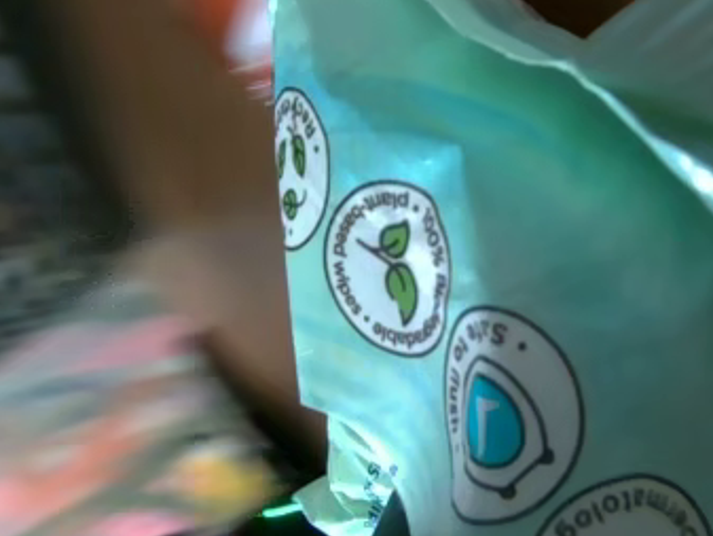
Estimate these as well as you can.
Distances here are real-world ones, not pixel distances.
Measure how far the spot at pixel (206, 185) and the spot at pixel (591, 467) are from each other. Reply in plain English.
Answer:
My estimate is 32.1 centimeters.
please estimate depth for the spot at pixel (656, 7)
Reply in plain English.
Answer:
9.0 centimeters.
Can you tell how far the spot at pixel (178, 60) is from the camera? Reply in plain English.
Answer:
The spot at pixel (178, 60) sits about 30.4 centimeters away.
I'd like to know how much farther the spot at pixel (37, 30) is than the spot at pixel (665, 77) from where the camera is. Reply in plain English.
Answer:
About 33.1 centimeters.
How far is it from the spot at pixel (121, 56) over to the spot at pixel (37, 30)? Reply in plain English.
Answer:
Looks like 7.7 centimeters.
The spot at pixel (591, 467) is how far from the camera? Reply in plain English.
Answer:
It's roughly 6.7 centimeters from the lens.
